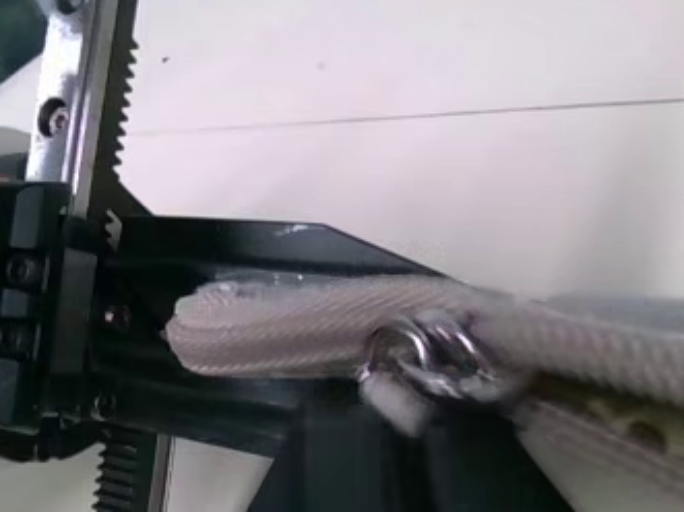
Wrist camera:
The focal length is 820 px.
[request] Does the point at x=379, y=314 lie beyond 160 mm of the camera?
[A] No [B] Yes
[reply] A
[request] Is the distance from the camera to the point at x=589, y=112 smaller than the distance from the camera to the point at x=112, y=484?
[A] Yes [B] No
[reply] B
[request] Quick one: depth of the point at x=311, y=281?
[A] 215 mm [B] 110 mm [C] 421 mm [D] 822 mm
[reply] B
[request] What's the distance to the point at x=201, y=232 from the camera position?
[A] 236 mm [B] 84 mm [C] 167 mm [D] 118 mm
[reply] D
